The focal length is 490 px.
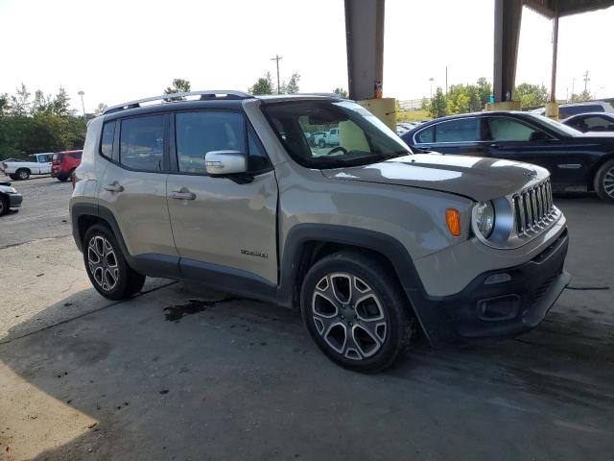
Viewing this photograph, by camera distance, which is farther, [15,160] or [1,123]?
[1,123]

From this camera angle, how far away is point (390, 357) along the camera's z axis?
9.98 ft

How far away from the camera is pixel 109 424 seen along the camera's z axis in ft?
9.45

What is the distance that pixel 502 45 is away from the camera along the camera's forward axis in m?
19.3

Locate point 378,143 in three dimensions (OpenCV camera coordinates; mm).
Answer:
(583, -709, 4016)

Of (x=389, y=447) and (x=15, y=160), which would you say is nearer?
(x=389, y=447)

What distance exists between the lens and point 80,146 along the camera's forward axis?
2430 inches

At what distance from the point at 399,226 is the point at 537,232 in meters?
0.96

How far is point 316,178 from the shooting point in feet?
10.6

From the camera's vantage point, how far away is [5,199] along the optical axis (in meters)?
12.9

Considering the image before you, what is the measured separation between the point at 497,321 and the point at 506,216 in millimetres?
599

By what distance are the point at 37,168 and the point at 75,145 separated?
3256 cm

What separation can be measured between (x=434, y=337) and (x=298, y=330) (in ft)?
4.55

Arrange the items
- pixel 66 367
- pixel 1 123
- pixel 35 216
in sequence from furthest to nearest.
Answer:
pixel 1 123 > pixel 35 216 > pixel 66 367

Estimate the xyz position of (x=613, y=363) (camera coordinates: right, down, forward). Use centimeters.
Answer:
(194, 84, 311)

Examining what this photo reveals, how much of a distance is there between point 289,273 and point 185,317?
155cm

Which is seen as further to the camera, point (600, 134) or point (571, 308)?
point (600, 134)

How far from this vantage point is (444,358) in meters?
3.37

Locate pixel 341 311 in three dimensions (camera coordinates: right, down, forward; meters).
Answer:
(0.22, 0.53, 3.20)

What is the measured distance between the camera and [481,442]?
2457 millimetres

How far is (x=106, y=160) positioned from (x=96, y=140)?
0.29 m

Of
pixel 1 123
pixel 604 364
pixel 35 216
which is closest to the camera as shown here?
pixel 604 364

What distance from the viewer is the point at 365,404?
2.86 metres
